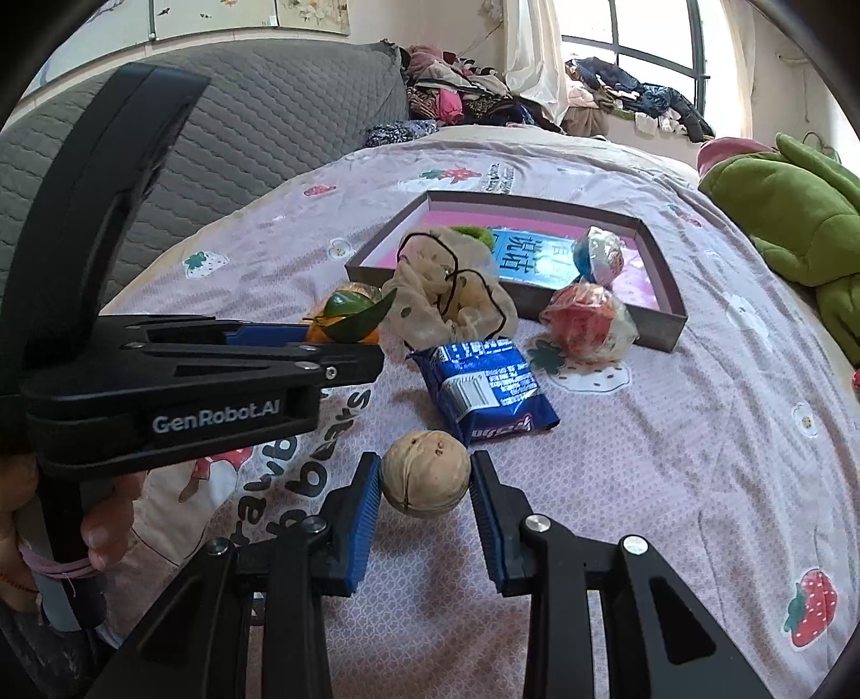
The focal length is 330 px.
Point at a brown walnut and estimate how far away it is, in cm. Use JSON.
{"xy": [425, 473], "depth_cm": 10.4}
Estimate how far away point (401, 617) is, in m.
0.114
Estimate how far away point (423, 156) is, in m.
0.661
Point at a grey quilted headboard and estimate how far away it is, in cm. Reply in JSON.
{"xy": [258, 155], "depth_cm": 67.3}
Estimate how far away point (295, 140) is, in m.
0.777
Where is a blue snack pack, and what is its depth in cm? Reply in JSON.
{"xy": [486, 386], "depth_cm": 16.7}
